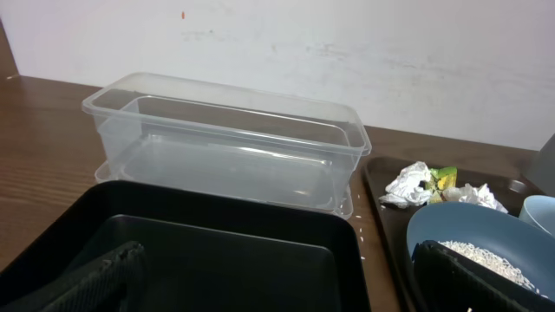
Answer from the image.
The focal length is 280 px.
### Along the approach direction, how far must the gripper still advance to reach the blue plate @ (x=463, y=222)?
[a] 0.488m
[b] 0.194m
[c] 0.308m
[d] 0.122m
b

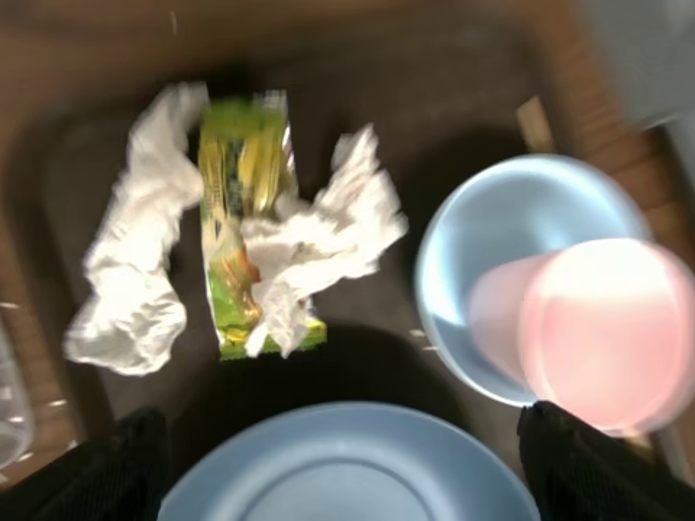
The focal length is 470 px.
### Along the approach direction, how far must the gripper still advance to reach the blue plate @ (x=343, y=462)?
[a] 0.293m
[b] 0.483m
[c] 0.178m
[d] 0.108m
d

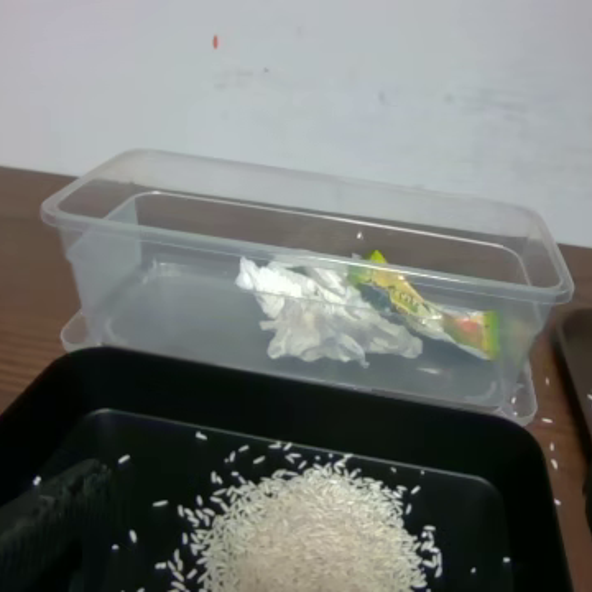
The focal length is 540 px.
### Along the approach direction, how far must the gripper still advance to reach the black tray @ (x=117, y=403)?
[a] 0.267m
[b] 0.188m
b

